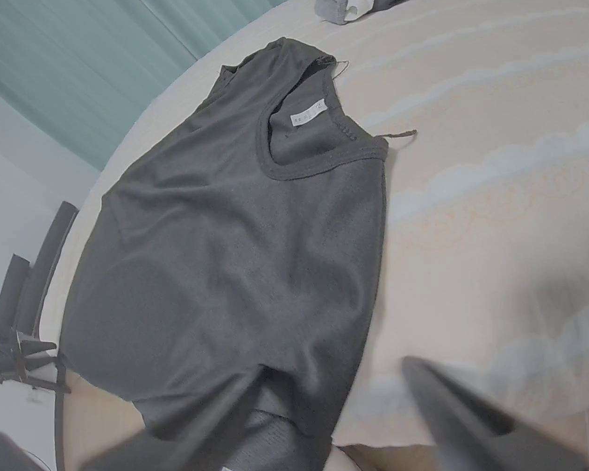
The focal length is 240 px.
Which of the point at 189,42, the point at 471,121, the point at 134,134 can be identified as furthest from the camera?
the point at 189,42

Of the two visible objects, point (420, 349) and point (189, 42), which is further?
point (189, 42)

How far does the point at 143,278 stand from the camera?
261 millimetres

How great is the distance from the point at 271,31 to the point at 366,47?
43.1 centimetres

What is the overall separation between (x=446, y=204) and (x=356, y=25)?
12.15 inches

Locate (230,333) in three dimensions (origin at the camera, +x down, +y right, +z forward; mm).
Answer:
(67, -45, 159)

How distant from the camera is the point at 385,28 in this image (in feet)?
0.684

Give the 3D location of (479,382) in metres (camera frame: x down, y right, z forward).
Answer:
(0.051, 0.063, 0.061)

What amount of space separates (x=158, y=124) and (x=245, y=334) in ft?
2.229

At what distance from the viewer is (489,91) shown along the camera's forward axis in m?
0.103

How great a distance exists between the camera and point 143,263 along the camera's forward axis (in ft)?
0.903

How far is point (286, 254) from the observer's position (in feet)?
0.529

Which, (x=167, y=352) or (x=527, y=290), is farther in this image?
(x=167, y=352)

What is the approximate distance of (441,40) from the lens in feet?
0.492

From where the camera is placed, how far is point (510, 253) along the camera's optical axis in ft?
0.227

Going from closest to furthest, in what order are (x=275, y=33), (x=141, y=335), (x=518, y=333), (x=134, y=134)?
(x=518, y=333)
(x=141, y=335)
(x=275, y=33)
(x=134, y=134)

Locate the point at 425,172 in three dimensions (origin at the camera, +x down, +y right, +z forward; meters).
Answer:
(-0.031, 0.063, 0.105)

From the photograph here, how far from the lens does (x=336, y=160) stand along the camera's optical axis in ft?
0.533

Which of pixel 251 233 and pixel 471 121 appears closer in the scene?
pixel 471 121

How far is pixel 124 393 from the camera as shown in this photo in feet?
0.644

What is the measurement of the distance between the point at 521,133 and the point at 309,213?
0.129m

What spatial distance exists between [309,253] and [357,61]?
0.622ft

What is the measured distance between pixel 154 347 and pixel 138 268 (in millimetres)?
114
